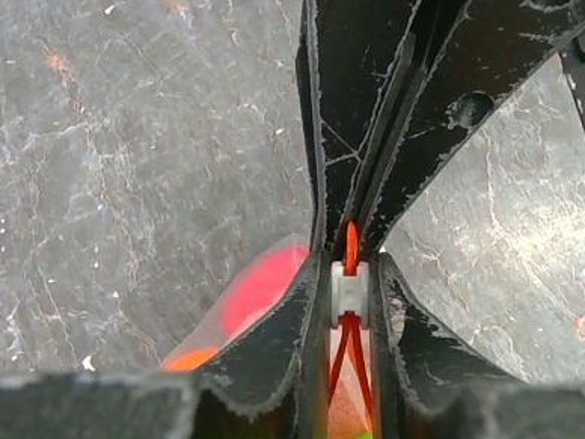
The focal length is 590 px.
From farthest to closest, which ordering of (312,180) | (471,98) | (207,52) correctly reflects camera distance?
1. (207,52)
2. (312,180)
3. (471,98)

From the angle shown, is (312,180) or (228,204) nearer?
(312,180)

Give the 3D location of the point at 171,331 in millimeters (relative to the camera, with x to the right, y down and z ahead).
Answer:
(-77, 72, 395)

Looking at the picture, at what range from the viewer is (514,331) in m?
0.351

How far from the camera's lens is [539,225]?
1.192 ft

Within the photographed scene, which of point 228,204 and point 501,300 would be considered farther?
point 228,204

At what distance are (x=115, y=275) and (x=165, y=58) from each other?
0.164m

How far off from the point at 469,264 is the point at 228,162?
178 mm

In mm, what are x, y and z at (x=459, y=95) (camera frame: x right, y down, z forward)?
(32, -24, 111)

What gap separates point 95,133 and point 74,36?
88mm

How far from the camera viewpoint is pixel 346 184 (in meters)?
0.134

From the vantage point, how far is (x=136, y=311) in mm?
403

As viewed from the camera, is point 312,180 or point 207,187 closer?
point 312,180

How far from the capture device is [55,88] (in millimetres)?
461

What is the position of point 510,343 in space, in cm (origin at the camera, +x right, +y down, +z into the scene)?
(13.3, 7.5, 35.0)

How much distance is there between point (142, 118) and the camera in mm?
440

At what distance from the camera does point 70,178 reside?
0.439 m

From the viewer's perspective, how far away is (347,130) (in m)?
0.123

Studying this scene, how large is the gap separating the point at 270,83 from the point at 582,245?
0.788ft

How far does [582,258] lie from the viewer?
0.353 metres

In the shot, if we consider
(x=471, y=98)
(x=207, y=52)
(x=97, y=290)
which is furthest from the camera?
(x=207, y=52)

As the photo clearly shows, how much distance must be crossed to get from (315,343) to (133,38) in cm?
42.0
